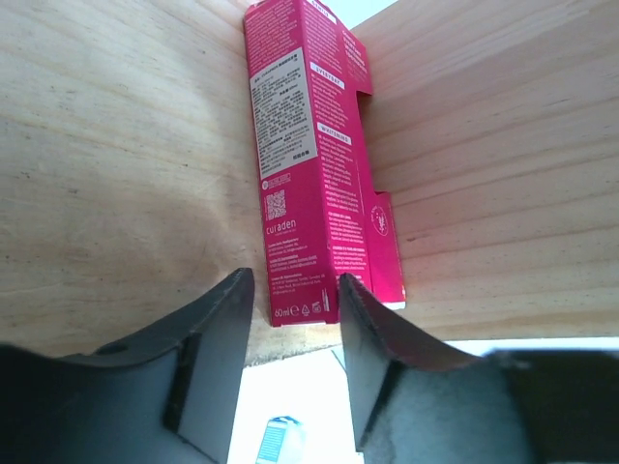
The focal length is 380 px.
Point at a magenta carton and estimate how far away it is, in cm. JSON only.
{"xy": [327, 222], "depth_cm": 15.8}
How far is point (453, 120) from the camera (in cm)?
19.9
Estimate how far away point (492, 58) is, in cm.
18.9
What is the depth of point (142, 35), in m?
0.15
